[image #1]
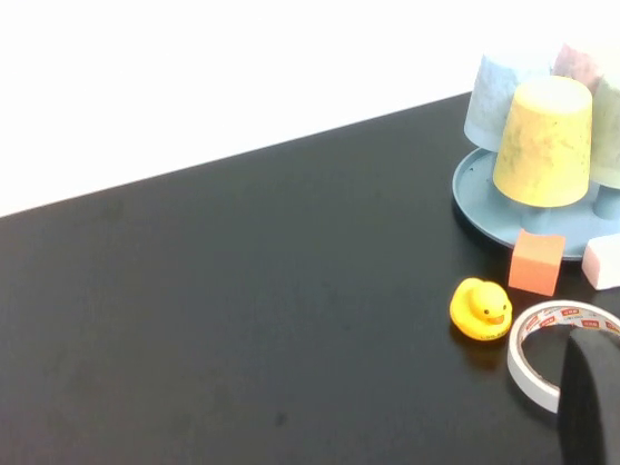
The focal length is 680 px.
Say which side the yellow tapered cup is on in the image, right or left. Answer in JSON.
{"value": "right"}
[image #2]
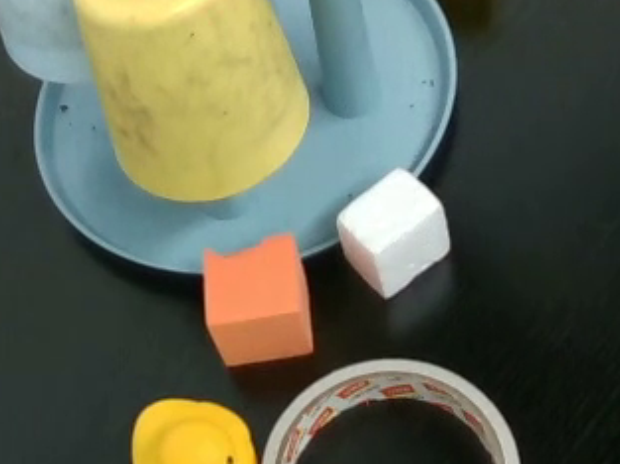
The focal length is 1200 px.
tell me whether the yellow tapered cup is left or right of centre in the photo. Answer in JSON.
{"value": "left"}
